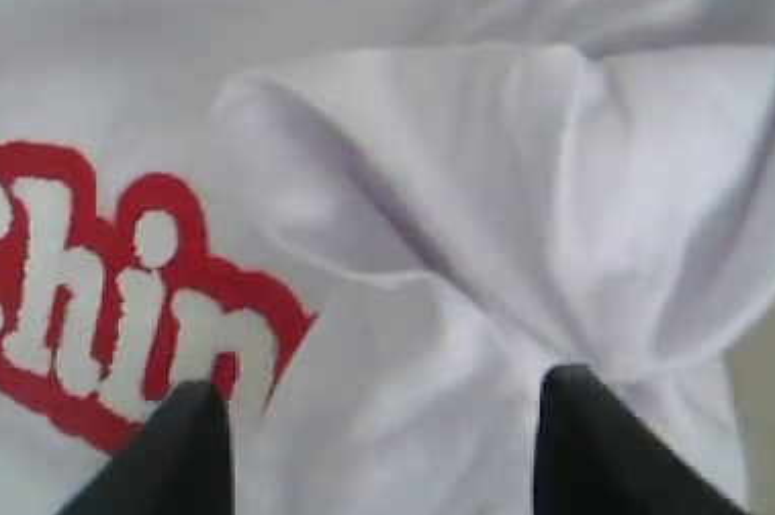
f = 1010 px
Input: gripper has to go right for the folded sleeve at pixel x=538, y=182? Answer yes or no.
Output: Yes.
Input: How much further along its pointing direction must the tool tip go to reach the level of the folded sleeve at pixel x=538, y=182? Roughly is fine.
Output: 6 centimetres.
